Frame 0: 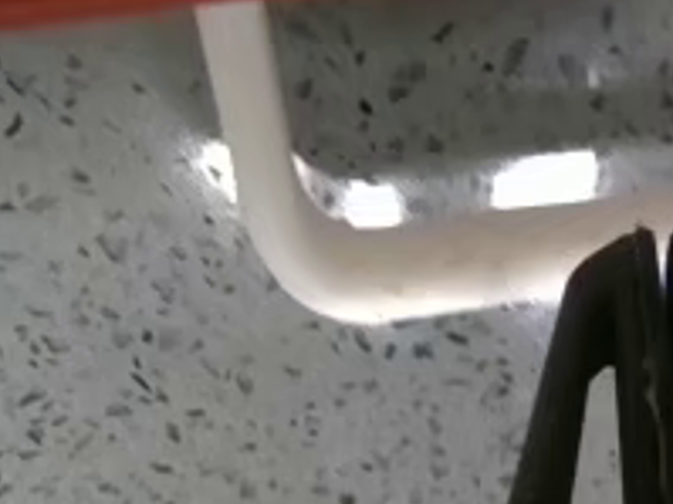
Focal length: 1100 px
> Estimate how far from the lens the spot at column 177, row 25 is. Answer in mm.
approx. 163 millimetres
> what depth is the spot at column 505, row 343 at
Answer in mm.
approx. 186 millimetres
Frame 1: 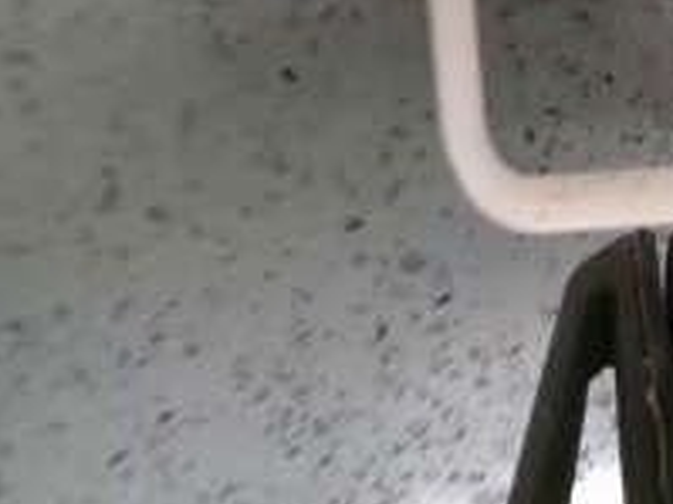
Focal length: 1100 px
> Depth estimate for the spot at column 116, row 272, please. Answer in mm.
approx. 230 millimetres
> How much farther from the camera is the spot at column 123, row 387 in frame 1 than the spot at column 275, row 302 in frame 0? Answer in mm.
51 millimetres
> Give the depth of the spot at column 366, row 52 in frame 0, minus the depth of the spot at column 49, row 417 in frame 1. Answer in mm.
-71 millimetres
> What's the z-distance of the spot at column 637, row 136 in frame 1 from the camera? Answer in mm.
approx. 213 millimetres
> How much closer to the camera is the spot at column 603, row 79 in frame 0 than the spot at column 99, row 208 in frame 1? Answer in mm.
63 millimetres
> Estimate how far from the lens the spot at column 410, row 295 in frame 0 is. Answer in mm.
approx. 161 millimetres
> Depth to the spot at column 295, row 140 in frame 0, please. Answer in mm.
approx. 170 millimetres
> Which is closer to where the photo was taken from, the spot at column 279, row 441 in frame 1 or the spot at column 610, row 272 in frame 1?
the spot at column 610, row 272 in frame 1
